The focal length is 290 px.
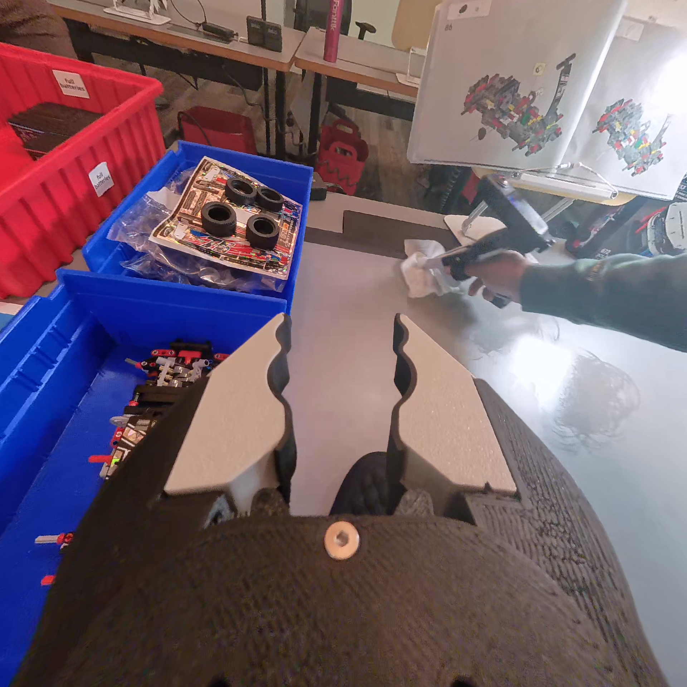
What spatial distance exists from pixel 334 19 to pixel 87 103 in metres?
1.243

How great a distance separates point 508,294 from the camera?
431mm

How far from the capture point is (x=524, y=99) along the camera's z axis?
0.410m

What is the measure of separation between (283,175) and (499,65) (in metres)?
0.343

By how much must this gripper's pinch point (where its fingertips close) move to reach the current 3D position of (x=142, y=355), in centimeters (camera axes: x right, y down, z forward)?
(-23.9, 2.9, 18.9)

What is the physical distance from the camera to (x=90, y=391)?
307mm

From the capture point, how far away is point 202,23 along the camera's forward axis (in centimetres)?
131.8

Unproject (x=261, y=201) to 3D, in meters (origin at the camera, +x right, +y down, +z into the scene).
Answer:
(-0.122, -0.210, 0.428)

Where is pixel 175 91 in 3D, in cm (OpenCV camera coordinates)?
(-153.1, -228.9, 262.1)

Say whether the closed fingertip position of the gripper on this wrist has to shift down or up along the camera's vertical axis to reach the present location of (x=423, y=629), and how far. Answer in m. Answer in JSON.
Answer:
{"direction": "down", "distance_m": 0.055}

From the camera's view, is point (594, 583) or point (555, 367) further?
point (555, 367)

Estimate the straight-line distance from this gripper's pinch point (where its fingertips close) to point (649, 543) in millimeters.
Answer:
453

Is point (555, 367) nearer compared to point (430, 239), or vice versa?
point (555, 367)

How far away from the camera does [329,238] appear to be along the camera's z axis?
0.548m

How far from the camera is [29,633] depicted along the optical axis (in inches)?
8.14

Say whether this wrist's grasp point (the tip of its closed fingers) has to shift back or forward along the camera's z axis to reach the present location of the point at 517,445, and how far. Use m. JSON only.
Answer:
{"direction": "back", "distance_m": 0.081}

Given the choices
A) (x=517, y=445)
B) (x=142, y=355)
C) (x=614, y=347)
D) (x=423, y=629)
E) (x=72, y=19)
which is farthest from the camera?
(x=72, y=19)

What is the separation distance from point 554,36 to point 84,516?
63.3 centimetres

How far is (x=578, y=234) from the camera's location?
2.188 ft

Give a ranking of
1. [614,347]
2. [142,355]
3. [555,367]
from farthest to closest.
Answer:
[614,347], [555,367], [142,355]

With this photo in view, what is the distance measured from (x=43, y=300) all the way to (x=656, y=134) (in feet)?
2.783

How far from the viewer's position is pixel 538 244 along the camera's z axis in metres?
0.386

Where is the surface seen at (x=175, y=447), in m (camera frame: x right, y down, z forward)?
(-0.041, 0.025, 0.070)

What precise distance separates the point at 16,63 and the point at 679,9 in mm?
968

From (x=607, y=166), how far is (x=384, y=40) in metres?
4.355

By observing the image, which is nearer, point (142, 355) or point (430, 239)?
point (142, 355)

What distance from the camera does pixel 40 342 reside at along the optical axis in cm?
25.2
